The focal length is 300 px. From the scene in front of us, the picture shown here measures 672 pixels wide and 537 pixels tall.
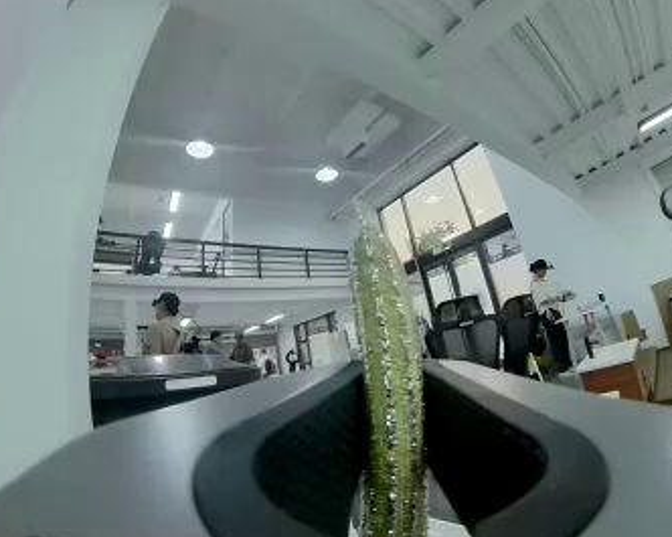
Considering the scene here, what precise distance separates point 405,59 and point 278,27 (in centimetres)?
73.2

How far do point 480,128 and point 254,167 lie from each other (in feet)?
17.572

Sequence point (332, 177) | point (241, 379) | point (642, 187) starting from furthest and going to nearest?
point (332, 177) → point (642, 187) → point (241, 379)

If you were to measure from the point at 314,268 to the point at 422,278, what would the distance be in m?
2.591

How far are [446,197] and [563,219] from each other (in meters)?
2.535

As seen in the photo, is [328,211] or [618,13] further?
[328,211]

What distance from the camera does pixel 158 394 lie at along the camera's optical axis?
0.661 meters

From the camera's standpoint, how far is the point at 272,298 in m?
6.733

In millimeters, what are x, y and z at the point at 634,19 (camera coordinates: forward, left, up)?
(1068, -2068, 1707)

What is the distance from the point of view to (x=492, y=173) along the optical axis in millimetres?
4935

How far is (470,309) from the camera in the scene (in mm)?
1827

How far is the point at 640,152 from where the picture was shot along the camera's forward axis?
9.515ft

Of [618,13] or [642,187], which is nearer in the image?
[618,13]

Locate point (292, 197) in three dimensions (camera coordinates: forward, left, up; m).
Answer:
(7.328, 1.080, 1.694)

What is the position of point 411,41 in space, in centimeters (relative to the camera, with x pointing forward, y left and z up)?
(144.1, -40.7, 131.9)

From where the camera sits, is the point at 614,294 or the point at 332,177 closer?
the point at 614,294

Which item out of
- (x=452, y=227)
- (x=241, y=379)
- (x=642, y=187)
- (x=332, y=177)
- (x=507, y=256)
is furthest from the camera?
(x=332, y=177)

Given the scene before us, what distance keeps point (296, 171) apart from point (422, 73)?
5.447 metres

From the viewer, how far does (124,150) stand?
496.5 cm

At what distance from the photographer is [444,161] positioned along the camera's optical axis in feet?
19.184

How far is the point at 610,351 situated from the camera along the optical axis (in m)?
1.819

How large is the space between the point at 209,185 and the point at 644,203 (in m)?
7.904

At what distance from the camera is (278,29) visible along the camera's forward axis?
1093 mm
